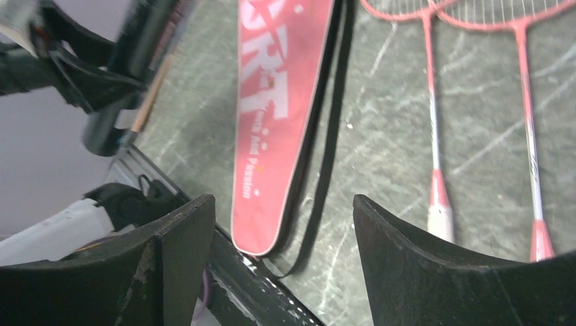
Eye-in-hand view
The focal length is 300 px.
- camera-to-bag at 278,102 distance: 494 mm
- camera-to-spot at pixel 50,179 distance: 674 mm
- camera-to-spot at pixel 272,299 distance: 446 mm
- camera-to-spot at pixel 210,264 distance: 525 mm
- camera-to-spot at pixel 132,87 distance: 418 mm
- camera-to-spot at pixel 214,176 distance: 561 mm
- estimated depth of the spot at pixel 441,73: 376 mm
